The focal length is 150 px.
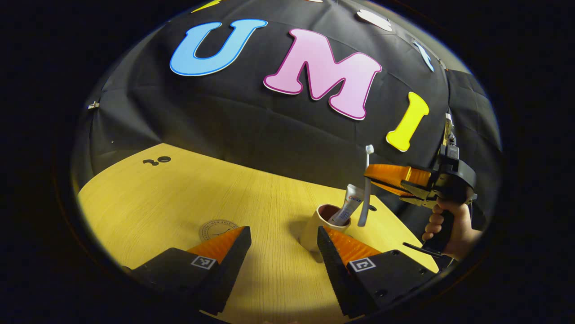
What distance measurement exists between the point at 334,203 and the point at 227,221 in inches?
14.40

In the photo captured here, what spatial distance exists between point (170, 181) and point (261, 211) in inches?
10.74

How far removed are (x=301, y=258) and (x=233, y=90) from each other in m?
0.54

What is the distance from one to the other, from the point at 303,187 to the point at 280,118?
29.7cm

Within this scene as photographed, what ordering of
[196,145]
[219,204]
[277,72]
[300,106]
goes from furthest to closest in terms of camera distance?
1. [196,145]
2. [300,106]
3. [277,72]
4. [219,204]

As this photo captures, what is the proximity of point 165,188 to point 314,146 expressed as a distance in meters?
0.50

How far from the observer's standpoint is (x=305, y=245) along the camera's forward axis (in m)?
0.26

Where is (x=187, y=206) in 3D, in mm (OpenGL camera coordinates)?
(-226, -105, -256)

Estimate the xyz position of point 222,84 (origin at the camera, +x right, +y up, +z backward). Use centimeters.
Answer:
(-21.2, 29.7, -36.2)

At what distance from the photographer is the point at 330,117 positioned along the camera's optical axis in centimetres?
45.5

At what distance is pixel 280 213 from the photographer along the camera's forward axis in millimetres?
353

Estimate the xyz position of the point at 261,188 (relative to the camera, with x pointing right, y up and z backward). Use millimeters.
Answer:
(-82, -80, -437)

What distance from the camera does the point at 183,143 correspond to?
0.48m

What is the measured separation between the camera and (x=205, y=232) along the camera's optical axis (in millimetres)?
216

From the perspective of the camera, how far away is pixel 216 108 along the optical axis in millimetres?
412

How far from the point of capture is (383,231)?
38.2cm

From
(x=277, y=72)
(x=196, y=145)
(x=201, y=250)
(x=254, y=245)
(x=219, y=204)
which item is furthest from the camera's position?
(x=196, y=145)

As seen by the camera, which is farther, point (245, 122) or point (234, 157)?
point (234, 157)

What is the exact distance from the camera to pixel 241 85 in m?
0.37

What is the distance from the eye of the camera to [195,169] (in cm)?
39.8

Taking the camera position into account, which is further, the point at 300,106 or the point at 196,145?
the point at 196,145

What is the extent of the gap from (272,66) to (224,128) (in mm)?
292
